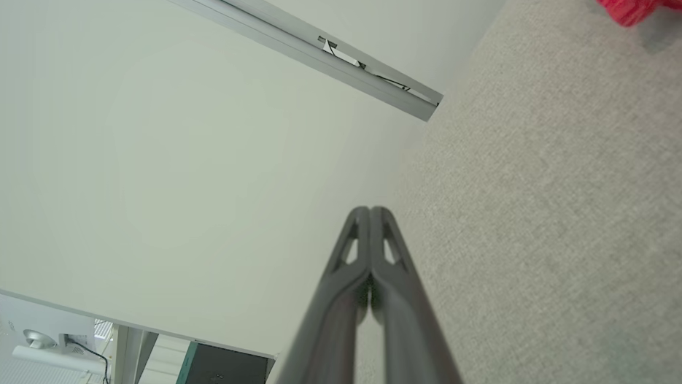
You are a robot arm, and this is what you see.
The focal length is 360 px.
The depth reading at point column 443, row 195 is 29 centimeters.
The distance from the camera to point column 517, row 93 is 24 centimeters.
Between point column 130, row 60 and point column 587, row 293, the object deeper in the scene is point column 130, row 60.
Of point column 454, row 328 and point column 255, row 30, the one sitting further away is point column 255, row 30.
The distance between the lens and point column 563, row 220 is 17 centimeters.
